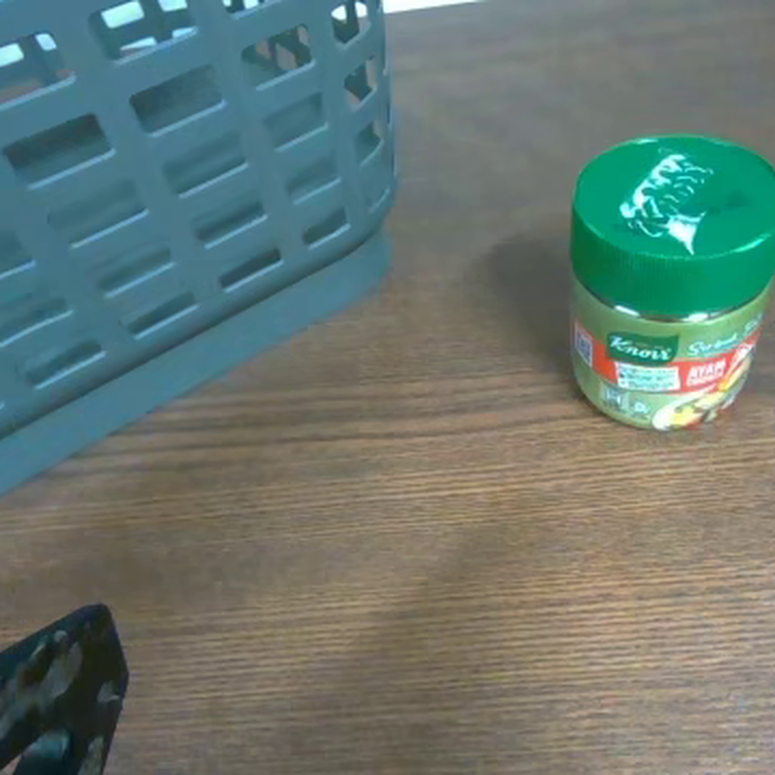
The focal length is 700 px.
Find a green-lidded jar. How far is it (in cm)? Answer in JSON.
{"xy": [681, 201], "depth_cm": 21.6}
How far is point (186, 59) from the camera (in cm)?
20.7
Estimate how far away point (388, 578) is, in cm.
23.5
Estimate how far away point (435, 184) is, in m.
0.386
